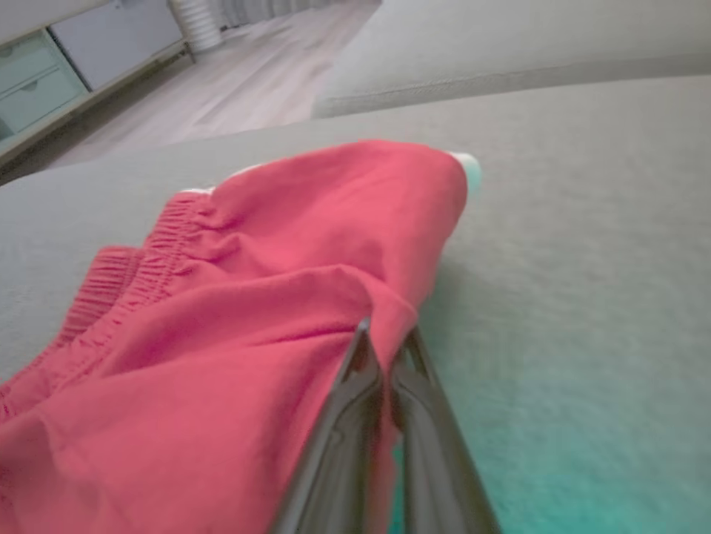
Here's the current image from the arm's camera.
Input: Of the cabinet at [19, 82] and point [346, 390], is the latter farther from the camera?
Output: No
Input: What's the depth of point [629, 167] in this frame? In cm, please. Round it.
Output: Approximately 17 cm
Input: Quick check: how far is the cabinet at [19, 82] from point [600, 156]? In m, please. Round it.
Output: Approximately 2.38 m
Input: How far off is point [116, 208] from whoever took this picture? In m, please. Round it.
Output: Approximately 0.28 m
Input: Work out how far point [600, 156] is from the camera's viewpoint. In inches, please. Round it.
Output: Approximately 7 in
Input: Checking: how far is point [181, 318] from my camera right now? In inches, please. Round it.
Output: Approximately 5 in
